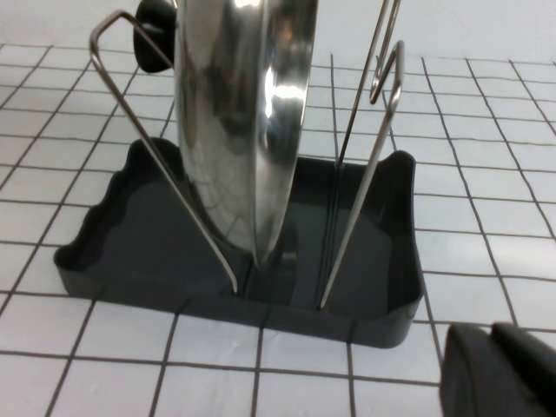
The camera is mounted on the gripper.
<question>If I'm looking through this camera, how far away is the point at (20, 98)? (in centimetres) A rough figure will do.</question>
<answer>47 cm</answer>
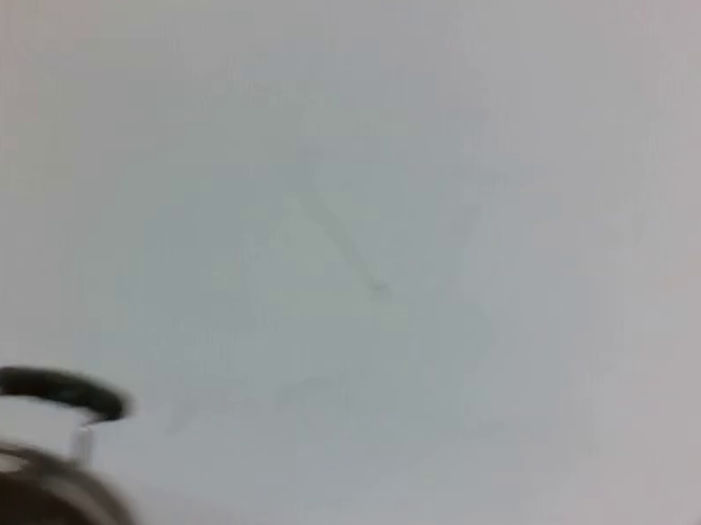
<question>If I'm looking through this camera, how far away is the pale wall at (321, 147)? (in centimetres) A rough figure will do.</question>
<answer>56 cm</answer>
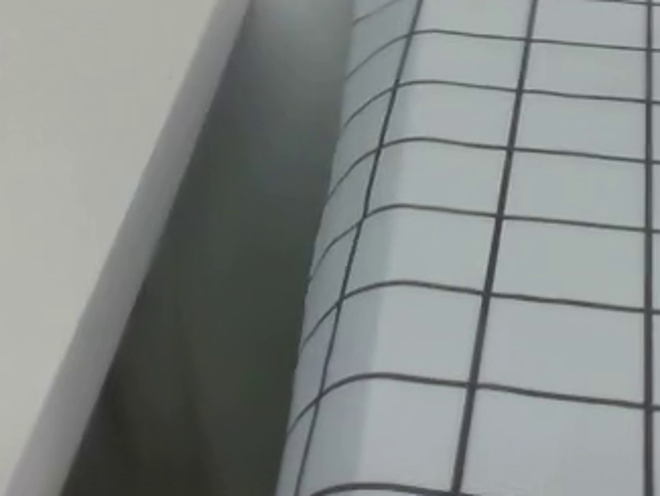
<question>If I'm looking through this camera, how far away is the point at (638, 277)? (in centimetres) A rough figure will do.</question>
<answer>36 cm</answer>
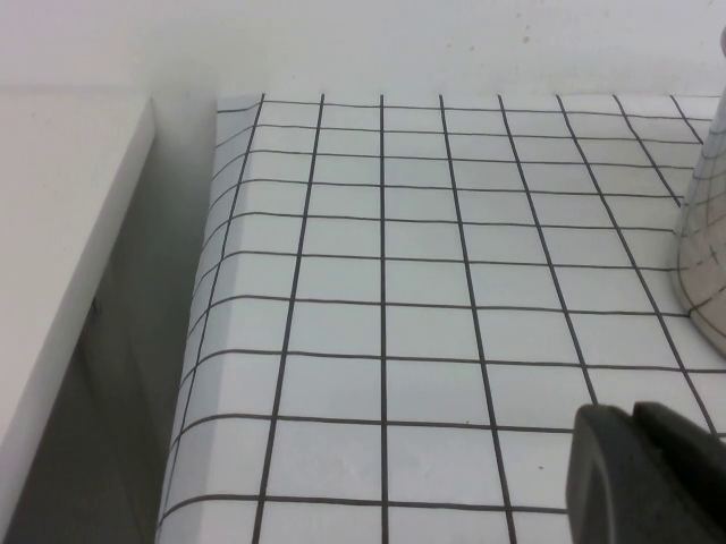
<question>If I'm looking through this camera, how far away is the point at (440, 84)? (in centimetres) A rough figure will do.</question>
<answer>53 cm</answer>
